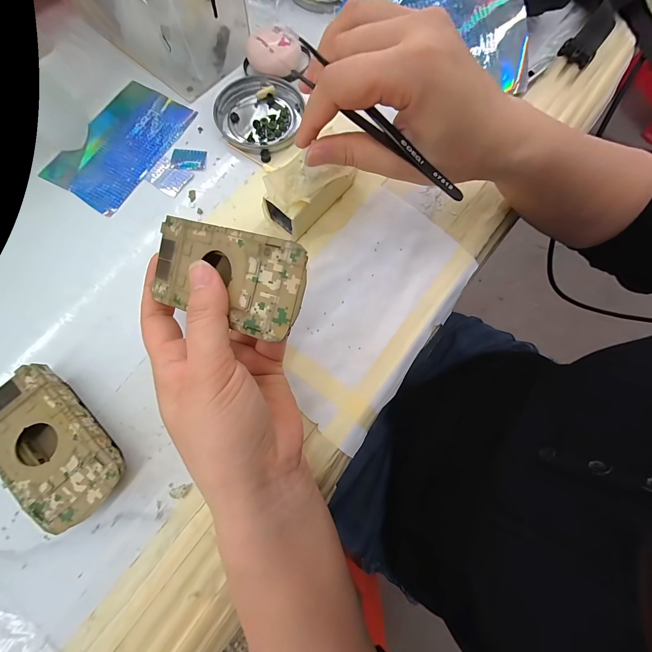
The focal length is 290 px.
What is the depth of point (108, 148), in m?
0.255
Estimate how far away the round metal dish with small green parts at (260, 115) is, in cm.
26.7
